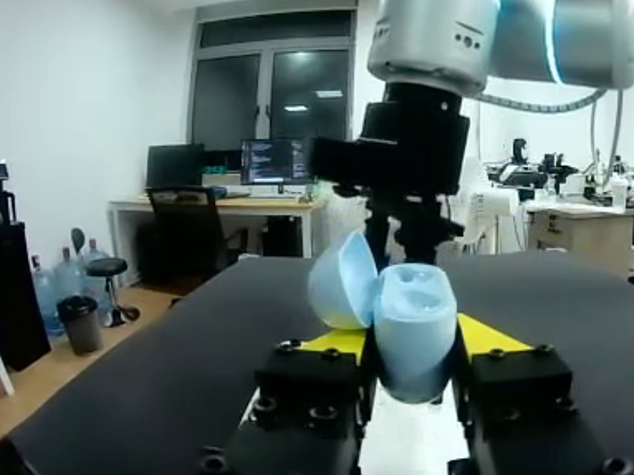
Please compare the spot at (585, 196) and the earbud case at (401, 320) and say which is nearer to the camera.
Answer: the earbud case at (401, 320)
What is the distance between the spot at (174, 288) and the earbud case at (401, 320), measured point to point? A rough figure will do. Say it as you would aloud.
Answer: two hundred eighty-eight centimetres
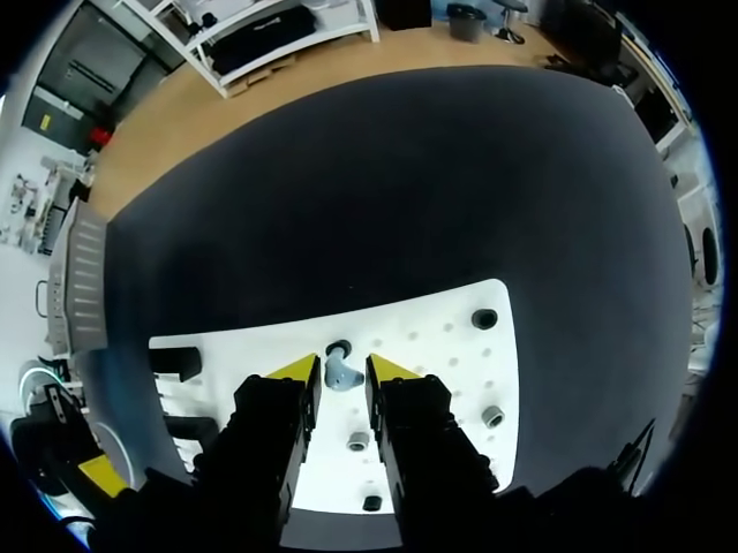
Please compare the spot at (148, 197) and the light-blue earbud at (337, 371) and say which is nearer to the camera.
Answer: the light-blue earbud at (337, 371)
What is the distance between the light-blue earbud at (337, 371) and the spot at (458, 370), measured point to point? A rough figure will do. Say it as you would aloud.
Answer: seven centimetres
